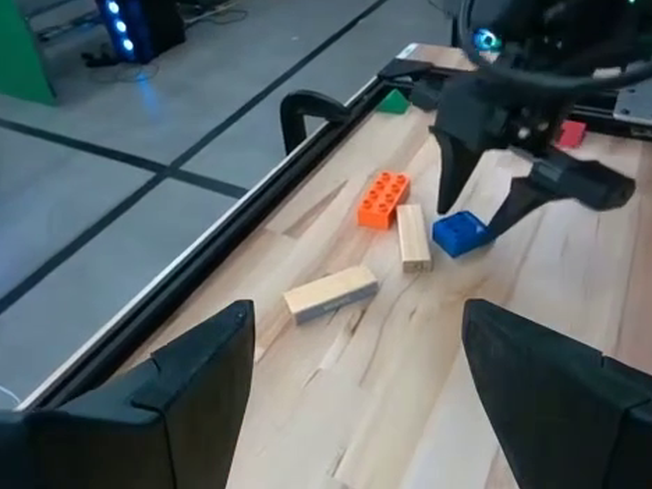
[request] Quick one: is the blue brick seen at (461, 234) under 0.8 inches wide?
a) No b) Yes
[reply] a
[request] Estimate the camera's range to the blue brick seen at (461, 234).
a) 11 inches b) 5 inches c) 16 inches d) 7 inches
[reply] c
